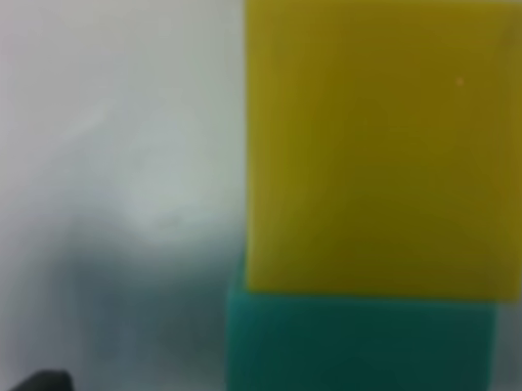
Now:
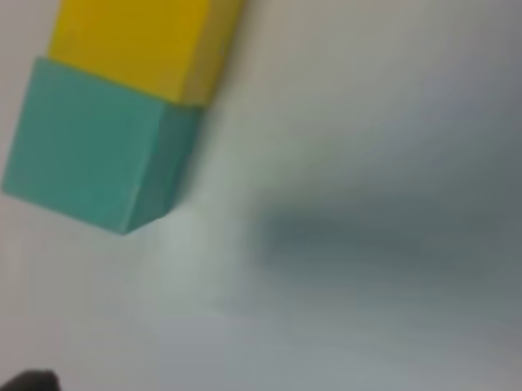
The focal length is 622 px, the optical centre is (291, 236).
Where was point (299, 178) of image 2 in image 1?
out of view
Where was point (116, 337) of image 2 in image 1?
out of view
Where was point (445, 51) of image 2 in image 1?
out of view
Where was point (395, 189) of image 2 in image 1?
out of view
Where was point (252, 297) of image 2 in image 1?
out of view
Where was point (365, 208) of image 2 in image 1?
out of view
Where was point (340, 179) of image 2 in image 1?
out of view
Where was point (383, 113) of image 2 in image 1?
out of view
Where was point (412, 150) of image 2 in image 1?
out of view
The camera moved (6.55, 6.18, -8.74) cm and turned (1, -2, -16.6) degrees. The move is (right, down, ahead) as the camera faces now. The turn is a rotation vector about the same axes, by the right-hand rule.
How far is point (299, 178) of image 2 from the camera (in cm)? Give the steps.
Same point in image 1: out of view, so can't triangulate
Depth: about 19.9 cm
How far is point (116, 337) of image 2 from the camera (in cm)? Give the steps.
Same point in image 1: out of view, so can't triangulate
Depth: about 21.2 cm
